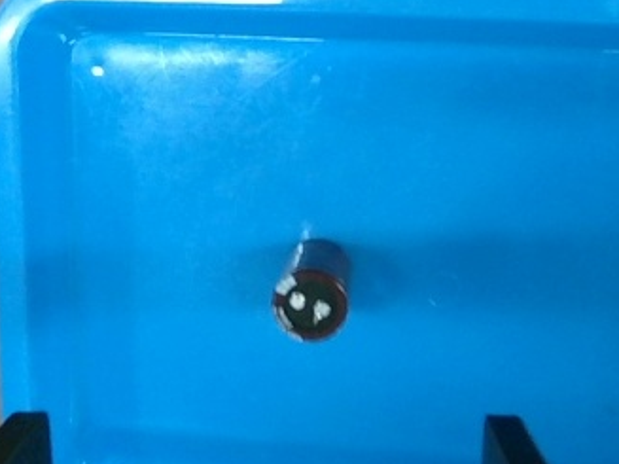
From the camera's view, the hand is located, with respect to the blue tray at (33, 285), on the right.
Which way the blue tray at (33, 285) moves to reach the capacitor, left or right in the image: right.
